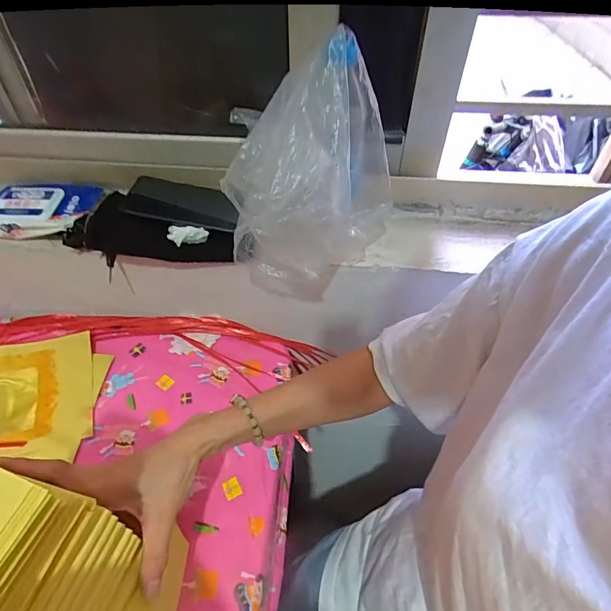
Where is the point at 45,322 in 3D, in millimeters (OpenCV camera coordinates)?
(-387, 26, 604)

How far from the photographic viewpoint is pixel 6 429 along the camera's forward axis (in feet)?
1.599

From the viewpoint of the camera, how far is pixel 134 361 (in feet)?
1.849

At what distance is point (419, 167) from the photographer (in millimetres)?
531

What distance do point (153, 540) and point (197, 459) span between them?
0.227 feet

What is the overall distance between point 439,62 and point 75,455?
611 mm

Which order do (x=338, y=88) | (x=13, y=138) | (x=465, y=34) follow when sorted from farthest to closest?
(x=13, y=138) → (x=465, y=34) → (x=338, y=88)

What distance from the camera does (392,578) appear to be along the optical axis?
42.3cm

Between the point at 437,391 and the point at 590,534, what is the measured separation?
18.8 centimetres

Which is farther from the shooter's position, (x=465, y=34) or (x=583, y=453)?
(x=465, y=34)

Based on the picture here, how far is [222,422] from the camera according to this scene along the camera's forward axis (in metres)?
0.390

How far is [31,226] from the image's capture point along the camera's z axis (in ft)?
1.710

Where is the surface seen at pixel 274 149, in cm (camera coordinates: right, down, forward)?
(-2.8, -14.4, 37.2)

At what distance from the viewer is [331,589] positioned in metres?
0.512

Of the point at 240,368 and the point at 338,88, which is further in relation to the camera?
the point at 240,368

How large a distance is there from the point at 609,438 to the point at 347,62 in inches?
13.53

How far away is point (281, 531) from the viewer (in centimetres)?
46.3

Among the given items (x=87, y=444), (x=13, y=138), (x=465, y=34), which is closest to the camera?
(x=465, y=34)

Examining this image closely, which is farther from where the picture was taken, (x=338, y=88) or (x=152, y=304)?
(x=152, y=304)

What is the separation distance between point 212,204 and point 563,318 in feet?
1.611

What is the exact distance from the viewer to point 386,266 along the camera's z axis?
500mm

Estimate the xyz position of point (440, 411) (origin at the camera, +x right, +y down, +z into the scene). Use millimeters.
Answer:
(128, 100, 382)

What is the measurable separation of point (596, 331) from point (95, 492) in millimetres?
376
